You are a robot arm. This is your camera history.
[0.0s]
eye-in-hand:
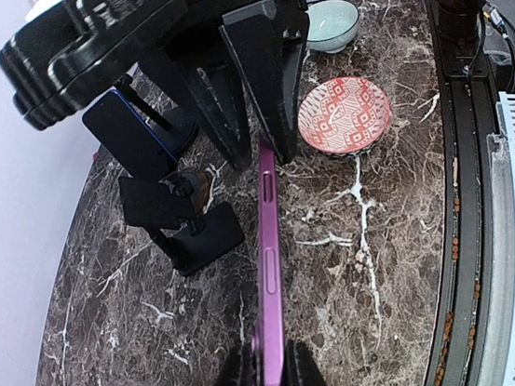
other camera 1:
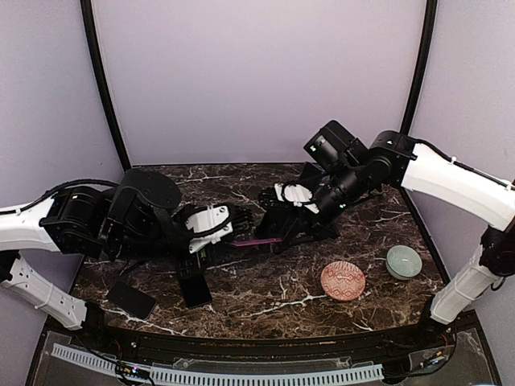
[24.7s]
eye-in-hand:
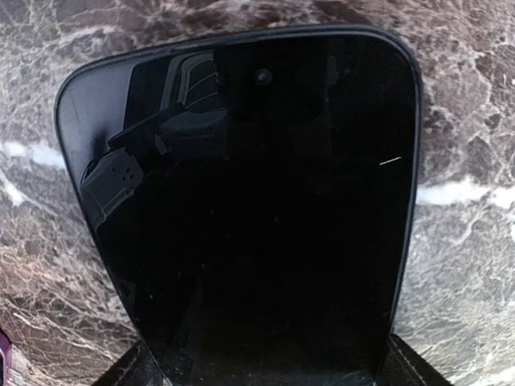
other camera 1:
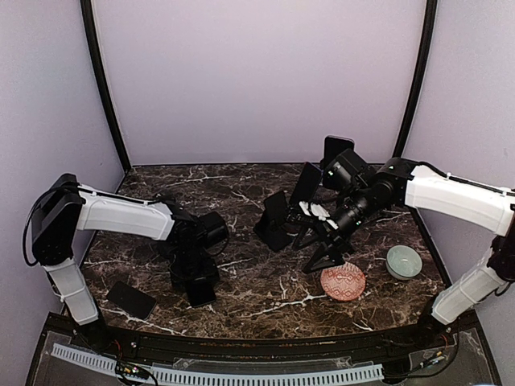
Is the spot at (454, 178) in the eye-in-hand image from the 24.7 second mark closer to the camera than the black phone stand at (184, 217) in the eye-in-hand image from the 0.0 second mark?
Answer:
yes
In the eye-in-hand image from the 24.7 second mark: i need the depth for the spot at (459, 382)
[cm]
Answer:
roughly 11.0 cm
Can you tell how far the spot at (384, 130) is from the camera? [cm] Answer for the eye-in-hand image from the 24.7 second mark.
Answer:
roughly 6.2 cm
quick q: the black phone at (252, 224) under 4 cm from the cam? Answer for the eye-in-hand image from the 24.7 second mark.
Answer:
no
